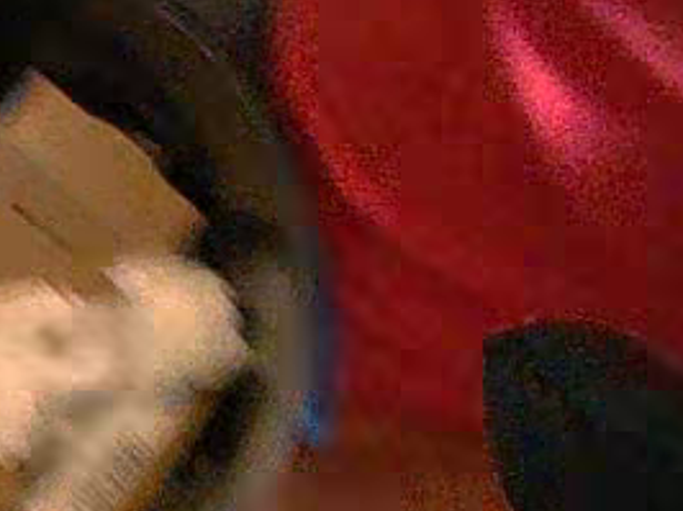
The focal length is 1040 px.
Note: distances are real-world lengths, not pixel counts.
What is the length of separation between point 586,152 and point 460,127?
1.46 inches

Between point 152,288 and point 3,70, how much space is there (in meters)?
0.13

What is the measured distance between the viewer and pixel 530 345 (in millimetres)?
100

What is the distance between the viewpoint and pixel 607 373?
0.09 metres

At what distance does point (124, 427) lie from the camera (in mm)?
497

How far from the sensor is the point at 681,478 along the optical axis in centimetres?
7.6

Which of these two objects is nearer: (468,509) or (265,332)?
(265,332)

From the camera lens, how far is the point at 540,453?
0.09m

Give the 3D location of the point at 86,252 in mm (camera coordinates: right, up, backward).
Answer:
(-128, 1, -509)

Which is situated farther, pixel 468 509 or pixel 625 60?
pixel 468 509

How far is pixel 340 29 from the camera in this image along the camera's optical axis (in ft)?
1.11

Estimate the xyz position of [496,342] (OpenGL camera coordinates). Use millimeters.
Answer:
(15, -9, -105)

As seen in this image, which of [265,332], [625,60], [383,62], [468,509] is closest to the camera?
[625,60]

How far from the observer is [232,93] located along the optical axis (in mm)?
428

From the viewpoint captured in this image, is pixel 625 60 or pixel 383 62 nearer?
pixel 625 60

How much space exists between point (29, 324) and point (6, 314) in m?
0.01

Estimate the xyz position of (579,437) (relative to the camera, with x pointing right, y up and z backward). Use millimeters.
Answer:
(19, -15, -86)

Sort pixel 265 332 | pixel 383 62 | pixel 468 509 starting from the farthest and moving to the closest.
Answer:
1. pixel 468 509
2. pixel 265 332
3. pixel 383 62

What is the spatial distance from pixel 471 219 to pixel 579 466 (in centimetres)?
30.3

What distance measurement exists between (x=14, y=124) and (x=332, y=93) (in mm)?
188

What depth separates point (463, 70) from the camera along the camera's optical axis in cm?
30.6

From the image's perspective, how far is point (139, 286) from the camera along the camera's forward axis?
49.6 centimetres

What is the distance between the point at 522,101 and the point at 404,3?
0.04 meters
